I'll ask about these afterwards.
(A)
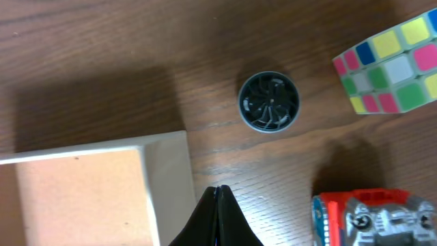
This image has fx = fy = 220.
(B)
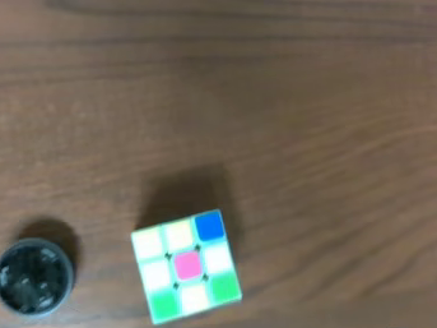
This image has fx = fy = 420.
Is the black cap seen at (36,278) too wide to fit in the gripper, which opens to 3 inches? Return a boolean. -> False
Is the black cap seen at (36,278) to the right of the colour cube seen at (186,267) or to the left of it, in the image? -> Left
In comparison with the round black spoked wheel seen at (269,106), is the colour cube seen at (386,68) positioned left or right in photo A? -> Right
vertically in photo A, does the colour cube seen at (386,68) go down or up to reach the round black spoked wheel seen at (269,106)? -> Down
